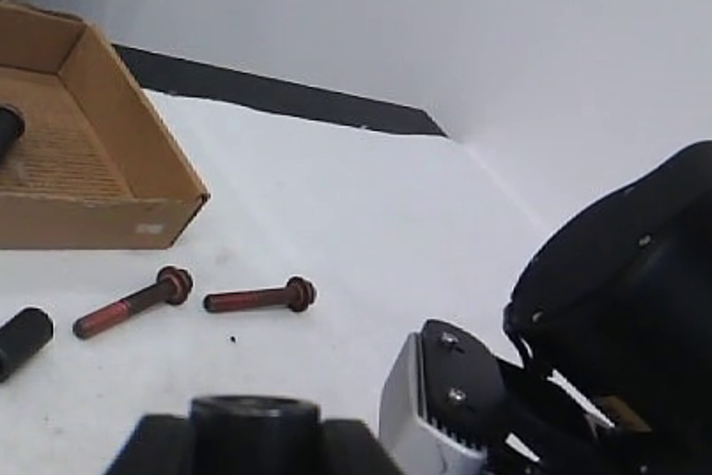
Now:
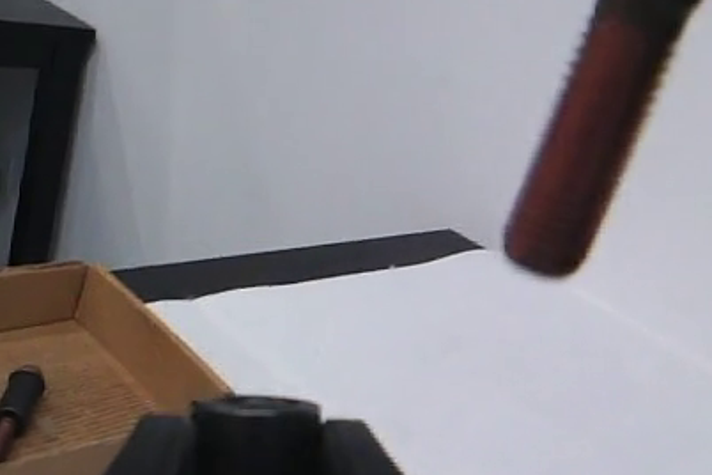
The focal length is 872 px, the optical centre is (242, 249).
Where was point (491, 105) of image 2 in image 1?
[505, 0]
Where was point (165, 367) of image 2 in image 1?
[144, 151]
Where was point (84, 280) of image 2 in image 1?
[77, 40]
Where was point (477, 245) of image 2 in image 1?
[443, 133]
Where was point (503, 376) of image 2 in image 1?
[438, 258]
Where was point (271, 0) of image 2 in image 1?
out of view
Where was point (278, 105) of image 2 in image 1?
out of view
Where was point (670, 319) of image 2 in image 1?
hidden
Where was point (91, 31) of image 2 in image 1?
out of view
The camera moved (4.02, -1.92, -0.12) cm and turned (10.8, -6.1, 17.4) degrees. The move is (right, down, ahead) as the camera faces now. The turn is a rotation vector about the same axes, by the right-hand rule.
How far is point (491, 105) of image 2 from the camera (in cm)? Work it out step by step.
Match in image 1: (505, 0)
Lens distortion: small
With the camera's turn undone = (505, 0) rotated by (-10.8, 6.1, -17.4) degrees = (532, 84)
Parallax in x = 532 − 491 = 41 px
Pixels from centre = 532 − 242 = 290 px
Depth = (focal length × move right − pixels from centre × move ahead) ÷ parallax = (872 × 4.02 − 290 × (-0.12)) ÷ 41 = (3505.44 − (-34.8)) ÷ 41 = 3540.24 ÷ 41 = 86.3 cm
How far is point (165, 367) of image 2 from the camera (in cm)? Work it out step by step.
Match in image 1: (144, 151)
Lens distortion: small
With the camera's turn undone = (144, 151) rotated by (-10.8, 6.1, -17.4) degrees = (236, 333)
Parallax in x = 236 − 165 = 71 px
Pixels from centre = 236 − 242 = -6 px
Depth = (focal length × move right − pixels from centre × move ahead) ÷ parallax = (872 × 4.02 − (-6) × (-0.12)) ÷ 71 = (3505.44 − 0.72) ÷ 71 = 3504.72 ÷ 71 = 49.4 cm
